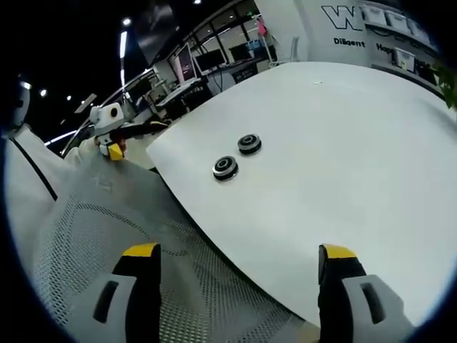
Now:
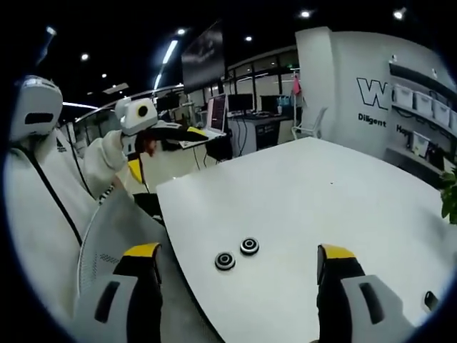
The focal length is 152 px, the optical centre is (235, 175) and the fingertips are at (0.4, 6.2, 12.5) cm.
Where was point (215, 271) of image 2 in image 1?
[214, 183]
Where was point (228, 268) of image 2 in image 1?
[228, 175]
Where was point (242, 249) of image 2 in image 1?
[241, 147]
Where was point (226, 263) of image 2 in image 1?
[225, 167]
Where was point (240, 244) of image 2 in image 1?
[238, 144]
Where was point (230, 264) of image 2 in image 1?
[230, 168]
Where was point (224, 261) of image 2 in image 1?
[222, 166]
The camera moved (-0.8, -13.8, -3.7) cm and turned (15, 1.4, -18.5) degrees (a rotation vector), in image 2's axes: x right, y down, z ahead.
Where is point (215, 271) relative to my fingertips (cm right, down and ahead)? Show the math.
In image 1: (214, 183)
Lens distortion: too large to triangulate
Depth by eye ≈ 27.8 cm
Right of the camera ≈ -4.3 cm
Down from the camera ≈ 20.7 cm
From the fingertips = (right, down, depth) - fingertips = (-4.3, 20.7, 27.8) - (0.4, 6.2, 12.5) = (-4.7, 14.5, 15.3) cm
Is that point where the fingertips would close? no
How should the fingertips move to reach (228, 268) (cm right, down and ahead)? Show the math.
In image 1: (228, 175)
Lens distortion: too large to triangulate
Depth by eye ≈ 27.4 cm
Right of the camera ≈ -1.4 cm
Down from the camera ≈ 19.3 cm
From the fingertips = (right, down, depth) - fingertips = (-1.4, 19.3, 27.4) - (0.4, 6.2, 12.5) = (-1.8, 13.1, 14.9) cm
Is that point where the fingertips would close? no
